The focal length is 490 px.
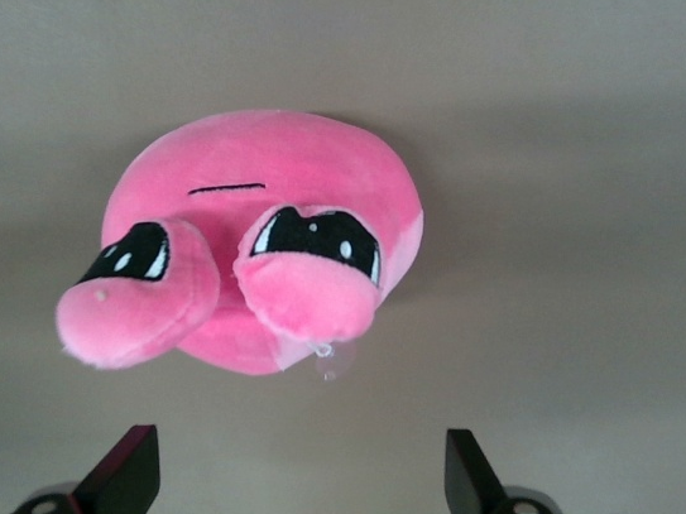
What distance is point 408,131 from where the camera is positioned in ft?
1.101

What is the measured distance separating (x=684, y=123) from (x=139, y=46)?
0.369 m

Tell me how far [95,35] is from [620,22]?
33.3cm

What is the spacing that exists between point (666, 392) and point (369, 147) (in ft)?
1.197

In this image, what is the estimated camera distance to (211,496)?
1.560 feet

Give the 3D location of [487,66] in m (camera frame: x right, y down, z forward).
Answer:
(0.094, -0.124, 0.320)

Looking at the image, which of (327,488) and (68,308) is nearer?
(68,308)

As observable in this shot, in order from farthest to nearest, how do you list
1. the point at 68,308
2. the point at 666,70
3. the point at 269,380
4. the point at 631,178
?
the point at 269,380, the point at 631,178, the point at 666,70, the point at 68,308

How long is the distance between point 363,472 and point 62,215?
346mm

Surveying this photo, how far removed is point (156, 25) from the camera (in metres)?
0.305

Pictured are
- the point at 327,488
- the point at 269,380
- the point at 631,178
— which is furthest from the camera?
the point at 327,488

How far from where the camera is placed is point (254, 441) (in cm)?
44.7

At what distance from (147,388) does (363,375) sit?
0.615ft

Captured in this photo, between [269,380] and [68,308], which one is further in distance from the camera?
[269,380]

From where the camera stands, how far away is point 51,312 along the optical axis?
386 mm

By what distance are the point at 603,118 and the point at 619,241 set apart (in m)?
0.098

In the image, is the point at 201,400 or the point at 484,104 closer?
the point at 484,104

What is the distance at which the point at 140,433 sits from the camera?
0.142 metres

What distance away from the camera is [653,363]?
0.421m

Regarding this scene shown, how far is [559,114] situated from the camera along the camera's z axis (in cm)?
33.3

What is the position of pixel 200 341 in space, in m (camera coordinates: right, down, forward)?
(-0.066, 0.039, 0.226)

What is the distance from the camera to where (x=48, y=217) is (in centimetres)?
35.4

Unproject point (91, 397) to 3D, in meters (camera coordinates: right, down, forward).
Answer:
(-0.220, 0.123, 0.422)
